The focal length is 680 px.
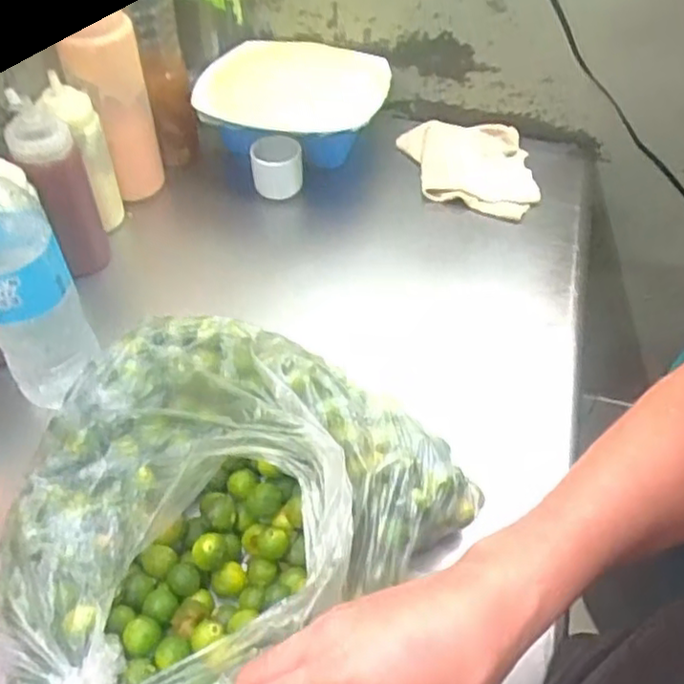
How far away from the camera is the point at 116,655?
441mm

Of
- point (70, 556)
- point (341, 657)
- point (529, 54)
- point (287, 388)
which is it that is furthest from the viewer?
point (529, 54)

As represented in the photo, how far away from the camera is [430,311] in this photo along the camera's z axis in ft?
2.860

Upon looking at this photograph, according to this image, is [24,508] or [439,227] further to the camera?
[439,227]

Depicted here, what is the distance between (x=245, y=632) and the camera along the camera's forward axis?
0.438 meters

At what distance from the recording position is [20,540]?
1.570 ft

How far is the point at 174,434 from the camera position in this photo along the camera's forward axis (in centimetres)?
52.8

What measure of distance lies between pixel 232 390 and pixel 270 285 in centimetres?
35.5

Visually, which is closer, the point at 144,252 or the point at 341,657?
the point at 341,657

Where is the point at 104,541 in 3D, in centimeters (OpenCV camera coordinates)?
(-16.9, 14.2, 48.3)

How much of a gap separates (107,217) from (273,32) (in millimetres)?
335

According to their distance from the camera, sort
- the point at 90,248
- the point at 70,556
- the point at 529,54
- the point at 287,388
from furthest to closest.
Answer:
the point at 529,54 → the point at 90,248 → the point at 287,388 → the point at 70,556

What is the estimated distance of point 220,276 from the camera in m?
0.870

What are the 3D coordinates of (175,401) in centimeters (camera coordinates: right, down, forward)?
(-13.4, 4.8, 54.2)

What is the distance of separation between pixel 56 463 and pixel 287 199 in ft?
1.402

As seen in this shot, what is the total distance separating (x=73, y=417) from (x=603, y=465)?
391 millimetres

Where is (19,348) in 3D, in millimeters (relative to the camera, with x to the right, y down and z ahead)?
(-264, 5, 554)

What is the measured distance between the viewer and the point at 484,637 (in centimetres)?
31.6

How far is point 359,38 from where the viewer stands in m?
0.875

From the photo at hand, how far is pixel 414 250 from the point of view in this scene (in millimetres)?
836

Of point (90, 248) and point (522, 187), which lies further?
point (522, 187)

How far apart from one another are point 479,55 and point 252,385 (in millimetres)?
548

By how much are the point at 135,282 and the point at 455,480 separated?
461 mm
